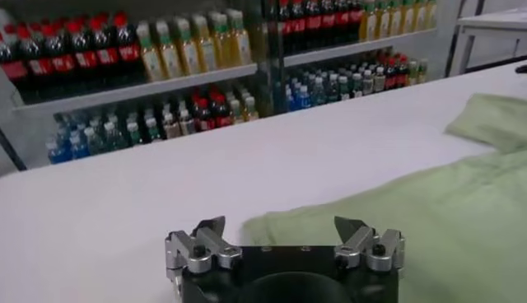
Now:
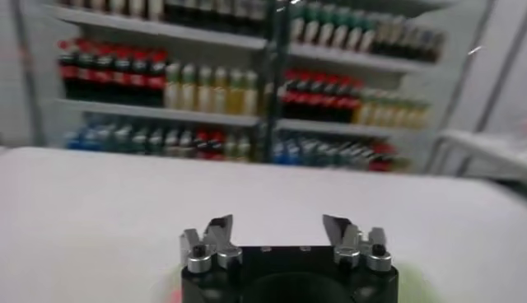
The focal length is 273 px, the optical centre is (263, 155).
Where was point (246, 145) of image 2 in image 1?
[251, 98]
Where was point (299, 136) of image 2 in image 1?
[303, 72]
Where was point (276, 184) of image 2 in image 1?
[356, 126]
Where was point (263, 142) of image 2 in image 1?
[271, 90]
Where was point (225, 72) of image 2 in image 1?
[204, 18]
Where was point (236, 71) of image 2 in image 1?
[216, 13]
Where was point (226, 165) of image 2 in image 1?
[280, 122]
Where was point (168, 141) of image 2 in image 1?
[164, 119]
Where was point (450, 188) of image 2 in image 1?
out of view
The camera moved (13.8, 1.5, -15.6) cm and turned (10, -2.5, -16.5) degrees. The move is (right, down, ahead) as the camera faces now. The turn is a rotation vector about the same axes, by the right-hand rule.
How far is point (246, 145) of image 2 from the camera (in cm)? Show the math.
Same point in image 1: (251, 98)
Lens distortion: small
Corrected for the turn = (251, 98) rotated by (-10, 2.5, 16.5) degrees = (273, 146)
Parallax in x = 273 - 246 = 27 px
Pixels from centre = 273 - 263 = 10 px
Depth = (focal length × move right - pixels from centre × move ahead) / parallax = (273 × 13.8 - 10 × (-15.6)) / 27 = (3767.4 - (-156)) / 27 = 3923.4 / 27 = 145.3 cm
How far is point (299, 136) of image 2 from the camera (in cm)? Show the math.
Same point in image 1: (303, 72)
Lens distortion: small
Corrected for the turn = (303, 72) rotated by (-10, 2.5, 16.5) degrees = (328, 137)
Parallax in x = 328 - 299 = 29 px
Pixels from centre = 328 - 263 = 65 px
Depth = (focal length × move right - pixels from centre × move ahead) / parallax = (273 × 13.8 - 65 × (-15.6)) / 29 = (3767.4 - (-1014)) / 29 = 4781.4 / 29 = 164.9 cm
